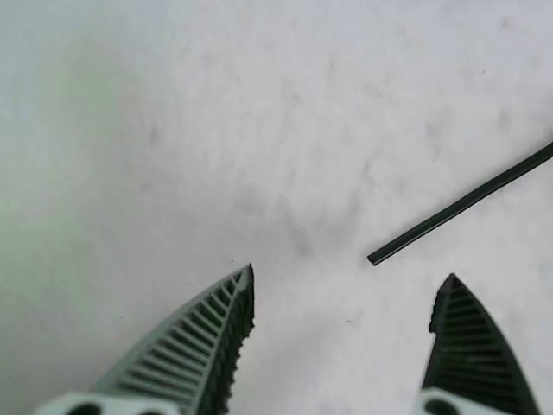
Prompt: camera to pixel [73, 170] distance pls
Use mm. Leave out the unit.
Response: 181

Prompt: camera to pixel [368, 203] distance pls
Use mm. Leave out the unit.
Response: 163

Prompt: camera to pixel [370, 305] distance pls
Use mm. Leave out the unit.
Response: 157

Prompt: camera to pixel [118, 127] distance pls
Use mm. Leave out the unit.
Response: 182

Prompt: camera to pixel [60, 149] distance pls
Use mm. Leave out the unit.
Response: 184

Prompt: camera to pixel [466, 232] distance pls
Use mm. Leave out the unit.
Response: 157

Prompt: Is pixel [131, 369] in excess of 200 mm from the lens? Write 1 for yes and 0 for no.
Response: 0

Prompt: I'm wondering how far pixel [466, 232] is from pixel [73, 170]. Use mm. Leave out the unit.
Response: 174

